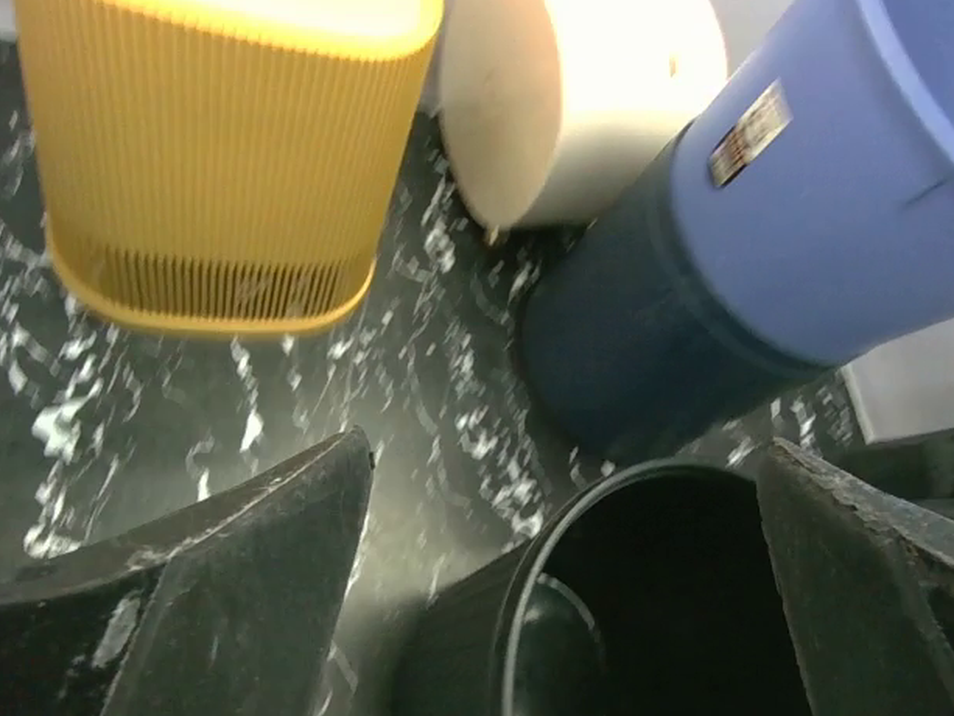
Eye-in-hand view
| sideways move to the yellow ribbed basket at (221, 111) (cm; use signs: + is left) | 18.5 |
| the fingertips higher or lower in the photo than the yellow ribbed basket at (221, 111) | lower |
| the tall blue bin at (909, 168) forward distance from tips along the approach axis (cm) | 19.2 |
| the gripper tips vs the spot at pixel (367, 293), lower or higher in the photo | lower |
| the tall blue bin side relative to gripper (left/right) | right |
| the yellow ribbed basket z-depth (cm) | 35.5 |
